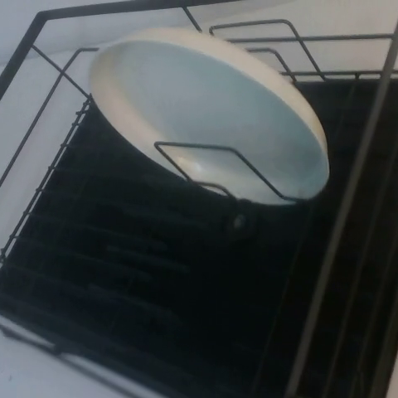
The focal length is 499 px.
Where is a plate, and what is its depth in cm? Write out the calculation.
Pixel: (215, 107)
Edges: (91, 64), (327, 158)
Size in pixels = √((327 − 91)² + (158 − 64)²) = 254 px
Physical size ≈ 17.6 cm
Distance from the camera = focal length × physical size / size in pixels = 499 × 17.6 / 254 = 34.6 cm
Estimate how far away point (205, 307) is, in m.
0.421
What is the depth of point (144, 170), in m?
0.527
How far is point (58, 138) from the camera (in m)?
0.657
